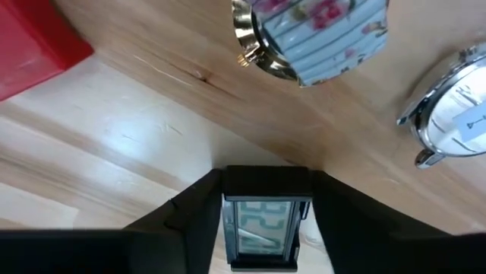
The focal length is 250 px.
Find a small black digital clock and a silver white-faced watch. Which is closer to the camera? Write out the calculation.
Small black digital clock: at (265, 221), depth: about 9.8 cm
Silver white-faced watch: at (456, 114), depth: about 6.9 cm
Compare the depths: 6.9 < 9.8
Closer: silver white-faced watch
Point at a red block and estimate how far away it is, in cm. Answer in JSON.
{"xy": [31, 46], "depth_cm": 6.1}
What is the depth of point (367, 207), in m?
0.071
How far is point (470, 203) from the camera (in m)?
0.107
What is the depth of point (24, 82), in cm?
6.8
